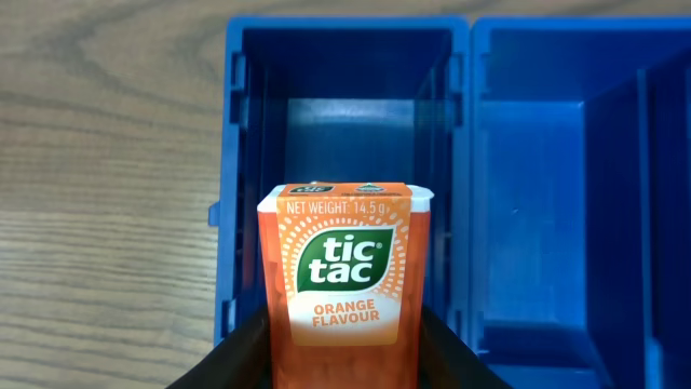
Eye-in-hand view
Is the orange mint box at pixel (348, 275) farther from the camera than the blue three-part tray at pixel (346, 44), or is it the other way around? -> the blue three-part tray
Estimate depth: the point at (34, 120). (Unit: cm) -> about 23 centimeters
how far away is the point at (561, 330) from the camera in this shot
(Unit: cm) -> about 20 centimeters
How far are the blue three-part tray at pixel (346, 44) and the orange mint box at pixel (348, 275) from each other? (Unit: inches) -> about 5 inches
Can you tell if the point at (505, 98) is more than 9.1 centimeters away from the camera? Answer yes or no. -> yes
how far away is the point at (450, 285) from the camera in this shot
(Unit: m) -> about 0.13 meters
